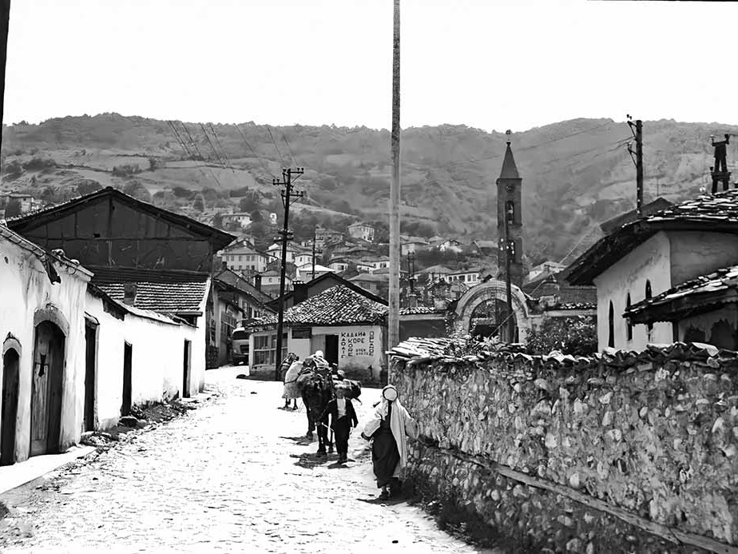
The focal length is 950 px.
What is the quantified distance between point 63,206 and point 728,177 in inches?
1058

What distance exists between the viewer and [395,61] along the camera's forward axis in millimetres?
21414

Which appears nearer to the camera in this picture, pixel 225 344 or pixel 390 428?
pixel 390 428

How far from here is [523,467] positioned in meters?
9.74

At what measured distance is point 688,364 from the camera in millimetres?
6709

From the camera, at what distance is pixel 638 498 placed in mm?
7310

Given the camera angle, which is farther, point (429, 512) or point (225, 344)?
point (225, 344)

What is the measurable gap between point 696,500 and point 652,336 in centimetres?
1117

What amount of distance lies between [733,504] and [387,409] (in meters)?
7.54

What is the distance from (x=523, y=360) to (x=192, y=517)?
4468 mm

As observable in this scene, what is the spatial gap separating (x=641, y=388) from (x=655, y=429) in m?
0.38

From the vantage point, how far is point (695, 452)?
6569 mm

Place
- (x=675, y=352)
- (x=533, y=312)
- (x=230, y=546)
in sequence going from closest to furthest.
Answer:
(x=675, y=352), (x=230, y=546), (x=533, y=312)

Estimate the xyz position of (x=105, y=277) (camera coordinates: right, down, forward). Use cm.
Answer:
(-1092, 3, 3961)

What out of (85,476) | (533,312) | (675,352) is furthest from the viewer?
(533,312)

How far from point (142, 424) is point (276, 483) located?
26.7 feet

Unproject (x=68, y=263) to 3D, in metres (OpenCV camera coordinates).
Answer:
(-5.10, -0.23, 16.24)

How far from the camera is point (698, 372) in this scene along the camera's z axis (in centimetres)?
658

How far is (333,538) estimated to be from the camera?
10.4 metres

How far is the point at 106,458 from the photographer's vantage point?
16477 millimetres

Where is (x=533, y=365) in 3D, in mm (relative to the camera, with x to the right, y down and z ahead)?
(1674, 900, 9635)

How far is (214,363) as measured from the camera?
54.5 m
